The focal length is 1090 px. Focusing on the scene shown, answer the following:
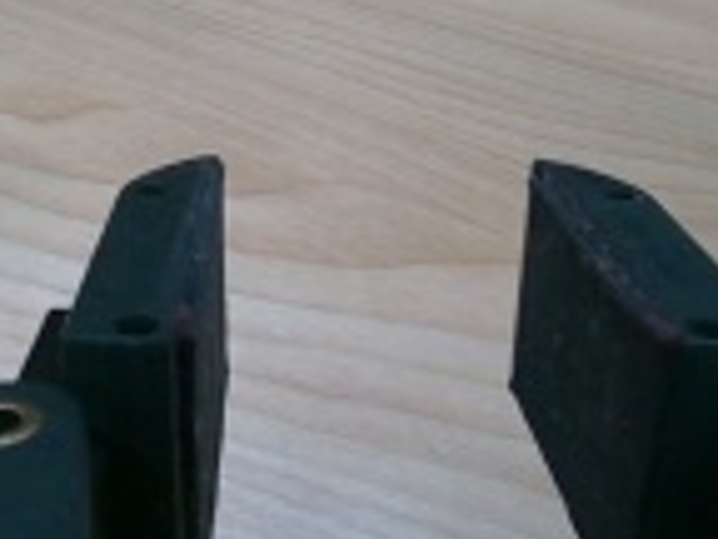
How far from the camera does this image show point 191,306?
0.267ft

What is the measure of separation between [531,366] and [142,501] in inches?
1.66

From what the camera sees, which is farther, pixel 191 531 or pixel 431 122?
pixel 431 122

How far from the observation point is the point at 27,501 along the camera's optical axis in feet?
0.21

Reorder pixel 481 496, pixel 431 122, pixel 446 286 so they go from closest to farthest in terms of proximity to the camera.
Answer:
pixel 481 496 → pixel 446 286 → pixel 431 122

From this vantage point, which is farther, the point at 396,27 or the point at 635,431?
the point at 396,27

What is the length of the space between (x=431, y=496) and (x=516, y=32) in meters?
0.14

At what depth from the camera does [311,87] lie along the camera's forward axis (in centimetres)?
25.0

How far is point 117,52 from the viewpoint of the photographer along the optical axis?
0.25 metres

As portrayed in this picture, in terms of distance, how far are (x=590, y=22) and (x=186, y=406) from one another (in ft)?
0.74

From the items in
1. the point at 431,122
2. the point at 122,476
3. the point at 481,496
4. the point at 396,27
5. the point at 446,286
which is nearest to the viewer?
the point at 122,476

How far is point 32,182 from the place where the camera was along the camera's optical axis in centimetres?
21.9

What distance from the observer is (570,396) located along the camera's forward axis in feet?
0.31

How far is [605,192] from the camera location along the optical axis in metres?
0.10

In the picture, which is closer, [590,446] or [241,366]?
[590,446]

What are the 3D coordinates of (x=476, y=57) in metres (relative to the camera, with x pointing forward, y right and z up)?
(0.264, 0.028, 0.052)

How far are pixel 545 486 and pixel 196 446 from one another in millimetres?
114

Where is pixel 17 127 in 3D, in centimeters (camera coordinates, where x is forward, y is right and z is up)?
(23.0, -7.4, 3.1)

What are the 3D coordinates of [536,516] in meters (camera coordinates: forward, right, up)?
(0.178, 0.028, -0.039)

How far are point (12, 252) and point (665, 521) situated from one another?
0.16 metres

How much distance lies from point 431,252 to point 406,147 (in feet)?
0.10

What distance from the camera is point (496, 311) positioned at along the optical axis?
208 mm

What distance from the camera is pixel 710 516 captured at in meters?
0.08
